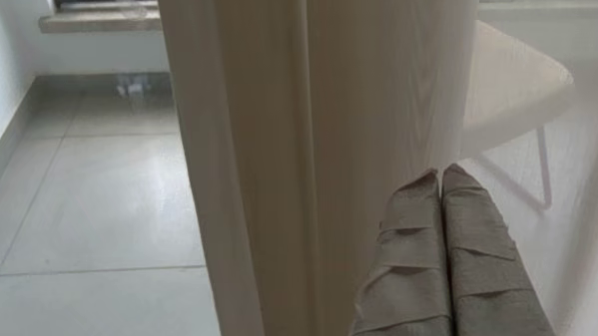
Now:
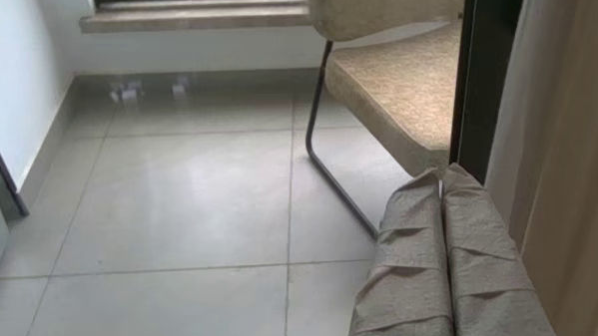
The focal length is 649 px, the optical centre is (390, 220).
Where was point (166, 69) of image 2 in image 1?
[127, 69]
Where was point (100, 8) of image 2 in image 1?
[60, 8]
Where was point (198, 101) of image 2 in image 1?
[160, 101]
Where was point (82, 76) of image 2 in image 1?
[43, 76]
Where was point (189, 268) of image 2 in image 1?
[135, 268]
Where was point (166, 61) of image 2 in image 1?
[127, 61]
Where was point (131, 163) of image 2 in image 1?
[87, 163]
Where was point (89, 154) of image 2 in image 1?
[46, 153]
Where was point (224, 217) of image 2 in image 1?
[174, 218]
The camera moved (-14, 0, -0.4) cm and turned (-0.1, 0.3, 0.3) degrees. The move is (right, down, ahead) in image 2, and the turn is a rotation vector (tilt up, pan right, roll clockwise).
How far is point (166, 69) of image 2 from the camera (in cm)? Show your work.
In image 1: (127, 69)
Lens distortion: small
Corrected for the turn = (127, 69) rotated by (0.1, -0.3, -0.3) degrees = (122, 69)
Parallax in x = 122 − 166 = -44 px
Pixels from centre = 122 − 390 = -268 px
Depth = (focal length × move right − pixels from centre × move ahead) / parallax = (649 × (-14) − (-268) × (-0.4)) / (-44) = (-9086 − 107.2) / (-44) = -9193.2 / (-44) = 208.9 cm
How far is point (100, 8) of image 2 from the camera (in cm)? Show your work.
In image 1: (60, 8)
Lens distortion: small
Corrected for the turn = (60, 8) rotated by (0.1, -0.3, -0.3) degrees = (54, 8)
Parallax in x = 54 − 100 = -46 px
Pixels from centre = 54 − 390 = -336 px
Depth = (focal length × move right − pixels from centre × move ahead) / parallax = (649 × (-14) − (-336) × (-0.4)) / (-46) = (-9086 − 134.4) / (-46) = -9220.4 / (-46) = 200.4 cm
